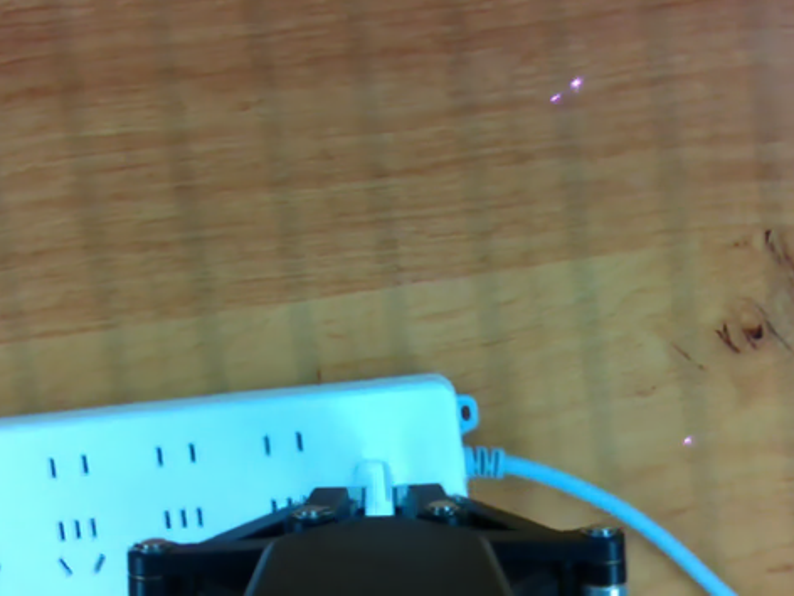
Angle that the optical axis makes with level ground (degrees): 86
